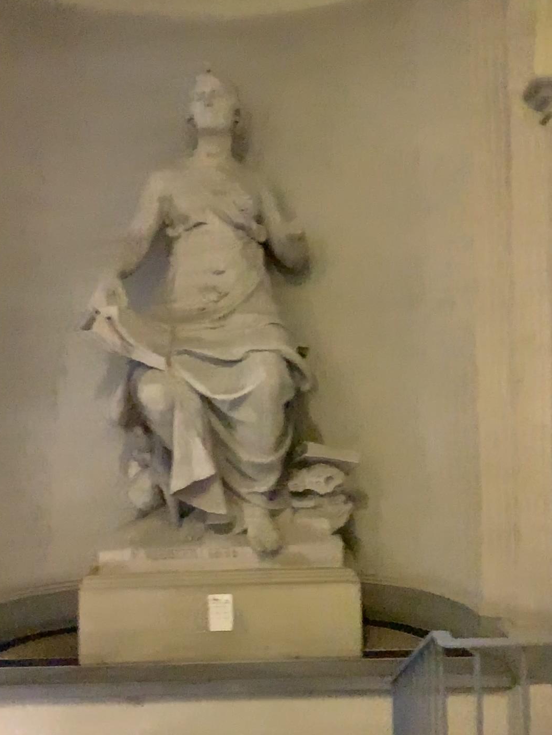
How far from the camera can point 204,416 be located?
4.77 meters

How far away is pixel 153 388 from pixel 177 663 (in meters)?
1.58

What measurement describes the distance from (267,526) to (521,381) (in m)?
1.71

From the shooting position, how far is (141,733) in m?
4.58

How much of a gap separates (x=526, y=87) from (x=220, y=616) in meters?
3.49

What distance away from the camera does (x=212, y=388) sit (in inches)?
187

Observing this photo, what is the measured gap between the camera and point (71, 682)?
451 cm

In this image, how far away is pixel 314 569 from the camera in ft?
16.0

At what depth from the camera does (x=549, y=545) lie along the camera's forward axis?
463cm

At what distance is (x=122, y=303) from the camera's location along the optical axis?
488cm

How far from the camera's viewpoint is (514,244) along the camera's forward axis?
4.73 meters

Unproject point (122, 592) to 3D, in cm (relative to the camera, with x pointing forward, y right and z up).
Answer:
(481, -88, -129)

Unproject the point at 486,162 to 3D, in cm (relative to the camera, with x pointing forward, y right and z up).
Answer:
(488, 125, 122)

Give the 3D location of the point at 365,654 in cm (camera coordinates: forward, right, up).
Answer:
(497, 53, -171)

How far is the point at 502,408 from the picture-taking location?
15.7 ft

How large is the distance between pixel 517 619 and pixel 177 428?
7.41ft
